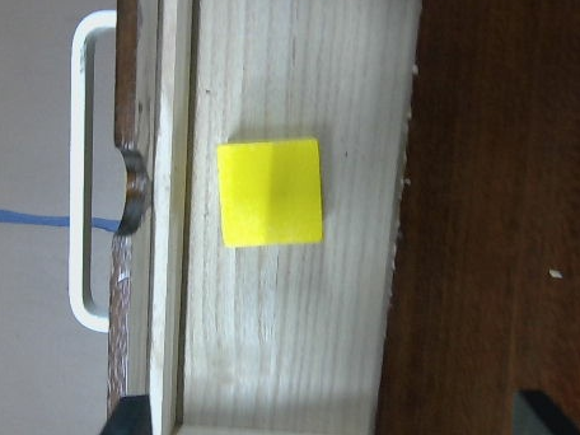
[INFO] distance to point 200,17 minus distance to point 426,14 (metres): 0.082
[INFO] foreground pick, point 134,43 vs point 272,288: point 134,43
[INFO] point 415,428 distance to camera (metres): 0.265
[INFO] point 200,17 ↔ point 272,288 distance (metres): 0.157
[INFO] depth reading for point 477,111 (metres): 0.240
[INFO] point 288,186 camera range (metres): 0.282
